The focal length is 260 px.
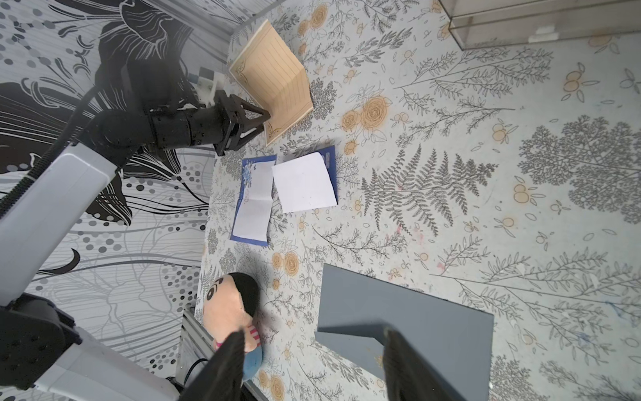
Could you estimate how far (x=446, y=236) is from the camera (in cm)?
29.1

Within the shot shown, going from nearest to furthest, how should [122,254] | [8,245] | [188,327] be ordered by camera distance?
[8,245] < [122,254] < [188,327]

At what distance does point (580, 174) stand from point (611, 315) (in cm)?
10.4

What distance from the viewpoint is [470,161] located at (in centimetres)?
28.0

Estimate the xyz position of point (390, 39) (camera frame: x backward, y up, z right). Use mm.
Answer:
(-353, 203, 95)

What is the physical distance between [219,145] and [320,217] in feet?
0.765

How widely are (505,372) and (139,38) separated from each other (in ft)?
2.767

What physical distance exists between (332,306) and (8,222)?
0.395 meters

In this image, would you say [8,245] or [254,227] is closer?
[8,245]

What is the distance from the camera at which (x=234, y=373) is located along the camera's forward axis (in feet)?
0.272

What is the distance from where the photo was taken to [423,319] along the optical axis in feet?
0.987

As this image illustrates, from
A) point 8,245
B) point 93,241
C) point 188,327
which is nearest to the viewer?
point 8,245

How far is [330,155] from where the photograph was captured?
0.415m

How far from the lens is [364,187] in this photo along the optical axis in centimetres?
36.7

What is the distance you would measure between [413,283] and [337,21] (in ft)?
1.265

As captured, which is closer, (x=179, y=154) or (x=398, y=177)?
(x=398, y=177)

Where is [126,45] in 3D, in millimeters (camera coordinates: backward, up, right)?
(-575, 325, -438)

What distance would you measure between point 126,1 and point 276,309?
0.696m

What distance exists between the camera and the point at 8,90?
18.09 inches

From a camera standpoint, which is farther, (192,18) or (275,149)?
(192,18)

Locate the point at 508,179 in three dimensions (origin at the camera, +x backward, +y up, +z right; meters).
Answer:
(-0.257, 0.019, 0.180)

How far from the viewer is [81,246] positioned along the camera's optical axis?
1.859ft

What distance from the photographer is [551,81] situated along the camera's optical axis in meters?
0.240
